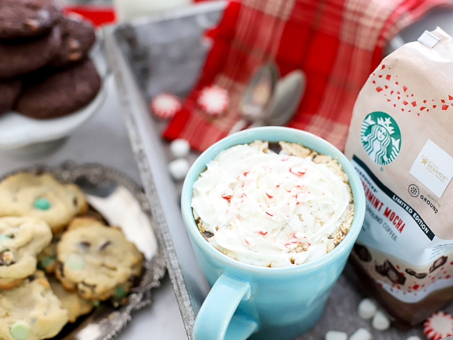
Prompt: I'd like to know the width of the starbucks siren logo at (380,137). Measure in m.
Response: About 0.027m, judging by the image.

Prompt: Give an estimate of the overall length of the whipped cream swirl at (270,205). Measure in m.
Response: It comes to about 0.079m.

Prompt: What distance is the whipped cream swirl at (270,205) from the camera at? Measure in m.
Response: 0.331m.

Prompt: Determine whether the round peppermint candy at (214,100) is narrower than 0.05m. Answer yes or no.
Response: Yes.

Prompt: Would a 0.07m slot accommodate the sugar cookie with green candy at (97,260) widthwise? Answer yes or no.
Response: Yes.

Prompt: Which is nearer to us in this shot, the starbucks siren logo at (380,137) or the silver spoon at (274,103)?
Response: Going with the starbucks siren logo.

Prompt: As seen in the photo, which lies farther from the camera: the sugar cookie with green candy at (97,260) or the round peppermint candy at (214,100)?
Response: The round peppermint candy is the farther one.

